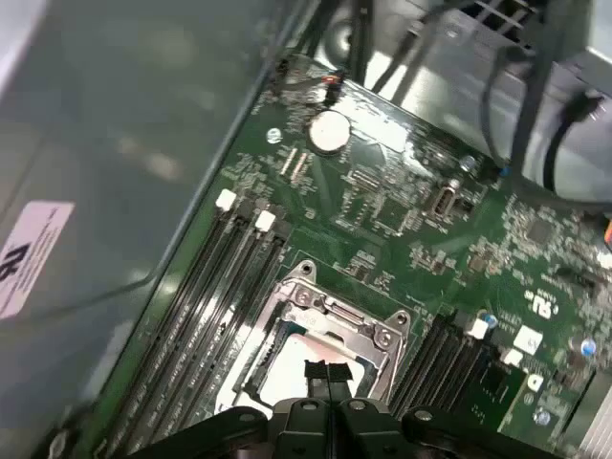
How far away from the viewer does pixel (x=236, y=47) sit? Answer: 5.5 in or so.
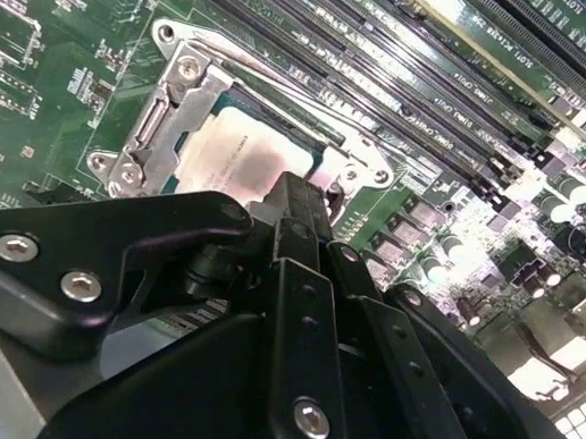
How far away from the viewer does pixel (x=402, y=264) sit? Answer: 7.9 in or so.
